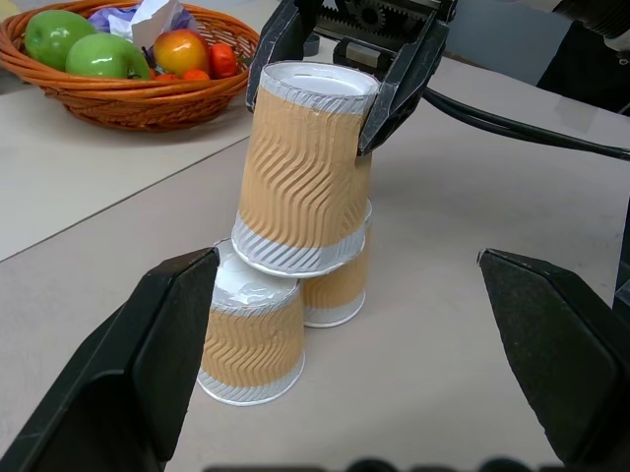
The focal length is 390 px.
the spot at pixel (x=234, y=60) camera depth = 18.4 in
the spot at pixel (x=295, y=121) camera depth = 6.0 in
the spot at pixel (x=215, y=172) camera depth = 14.7 in
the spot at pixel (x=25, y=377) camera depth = 8.5 in
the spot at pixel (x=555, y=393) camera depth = 2.8 in
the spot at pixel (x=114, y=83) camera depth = 13.1 in
